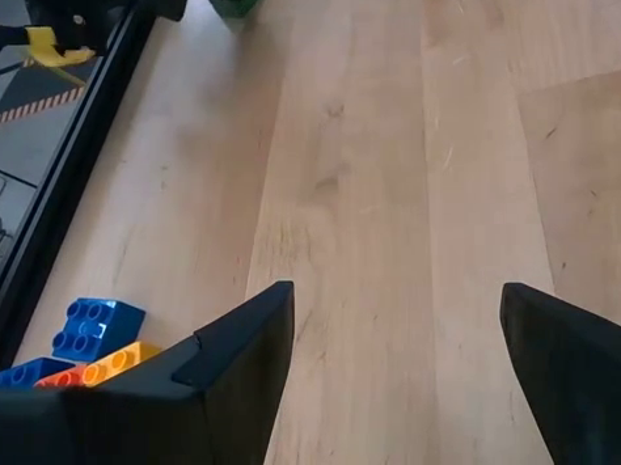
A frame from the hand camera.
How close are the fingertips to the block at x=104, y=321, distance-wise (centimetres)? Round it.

approximately 17 centimetres

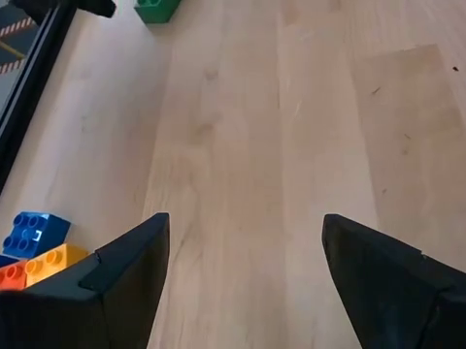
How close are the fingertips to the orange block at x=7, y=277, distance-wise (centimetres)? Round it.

approximately 18 centimetres

